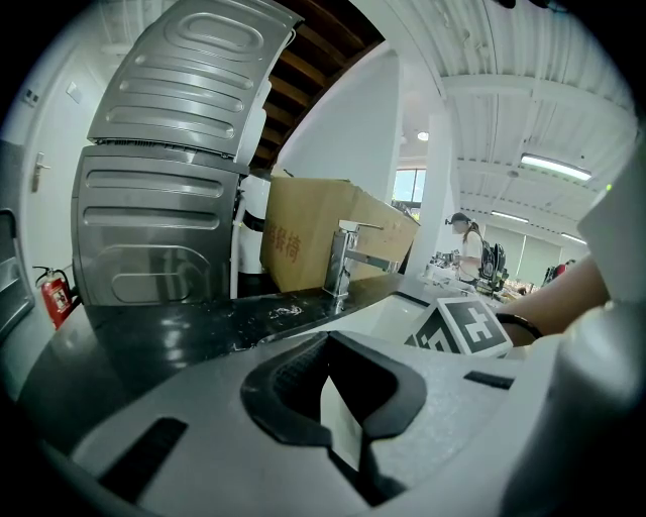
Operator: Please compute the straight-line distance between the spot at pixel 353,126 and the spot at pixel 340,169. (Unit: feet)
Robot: 1.3 feet
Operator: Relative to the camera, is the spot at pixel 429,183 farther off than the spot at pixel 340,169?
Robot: yes
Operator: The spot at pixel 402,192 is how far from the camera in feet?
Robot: 12.1 feet
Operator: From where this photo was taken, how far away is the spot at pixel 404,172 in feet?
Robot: 11.8 feet
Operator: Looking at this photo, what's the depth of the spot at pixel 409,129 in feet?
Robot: 9.3 feet
